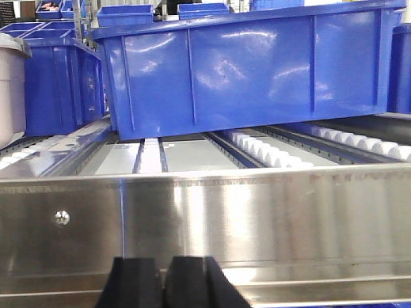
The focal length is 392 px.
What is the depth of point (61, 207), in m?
0.219
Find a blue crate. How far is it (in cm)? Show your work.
Position in the image: (247, 66)
Edges: (107, 84), (391, 54)
Span in the image = sqrt((391 - 107)^2 + (84 - 54)^2) = 286 px
Physical span ≈ 42.8 cm
Depth = focal length * physical span / span in the image = 392 * 42.8 / 286 = 58.7 cm
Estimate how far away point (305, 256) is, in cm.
22.3
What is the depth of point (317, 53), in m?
0.588
